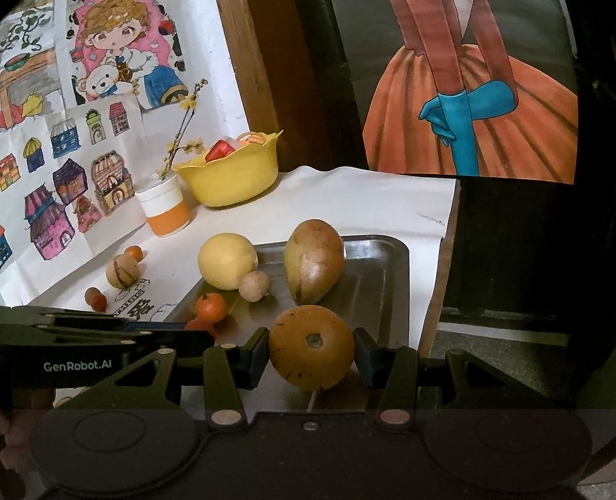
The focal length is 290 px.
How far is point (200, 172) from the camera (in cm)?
42.9
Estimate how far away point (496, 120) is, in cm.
51.9
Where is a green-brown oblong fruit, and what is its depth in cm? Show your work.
Position in the image: (315, 249)
Edge pixels: (283, 262), (344, 260)
Size in pixels = √((344 - 283)² + (262 - 260)²) = 61 px
Real size ≈ 4.8 cm
Distance from the camera = focal length · real size / size in pixels = 290 · 4.8 / 61 = 22.8 cm
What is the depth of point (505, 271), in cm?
74.1
